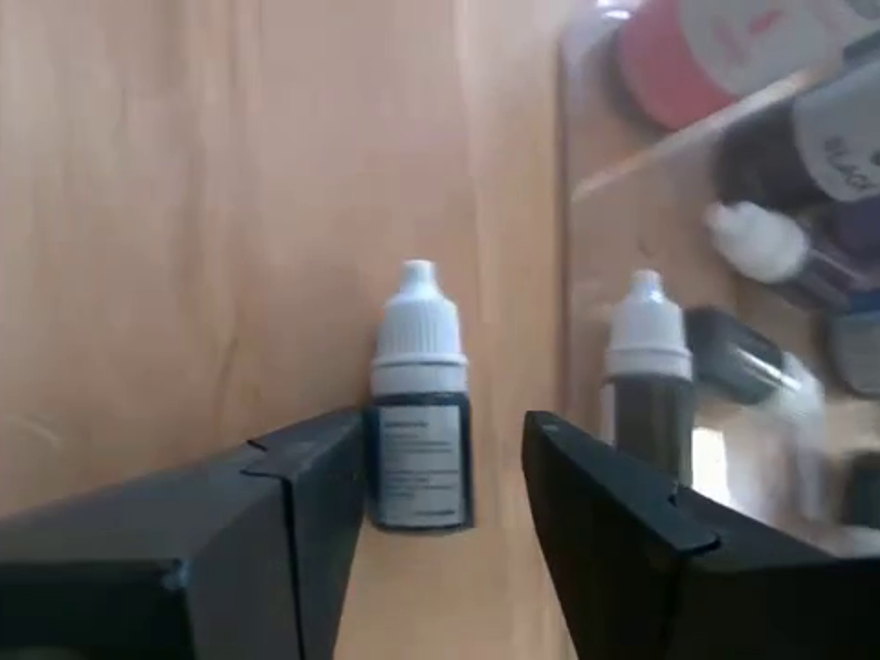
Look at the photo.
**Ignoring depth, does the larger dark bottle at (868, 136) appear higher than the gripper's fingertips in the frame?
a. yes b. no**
a

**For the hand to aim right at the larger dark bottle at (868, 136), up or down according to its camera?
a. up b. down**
a

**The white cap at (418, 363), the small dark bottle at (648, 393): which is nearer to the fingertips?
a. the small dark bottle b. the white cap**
b

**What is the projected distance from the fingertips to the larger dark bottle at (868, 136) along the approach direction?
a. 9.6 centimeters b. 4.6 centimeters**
b

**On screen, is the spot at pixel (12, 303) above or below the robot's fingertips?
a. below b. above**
b

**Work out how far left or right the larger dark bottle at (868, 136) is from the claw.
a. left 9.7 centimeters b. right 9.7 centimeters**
b

